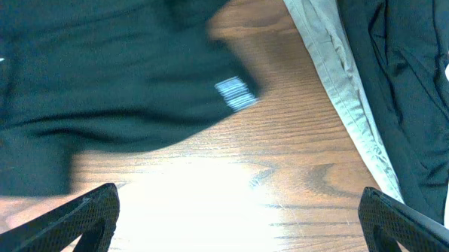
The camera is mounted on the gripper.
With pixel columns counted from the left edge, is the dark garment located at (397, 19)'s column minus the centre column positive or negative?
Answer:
positive
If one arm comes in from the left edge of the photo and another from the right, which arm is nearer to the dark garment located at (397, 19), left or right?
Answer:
right
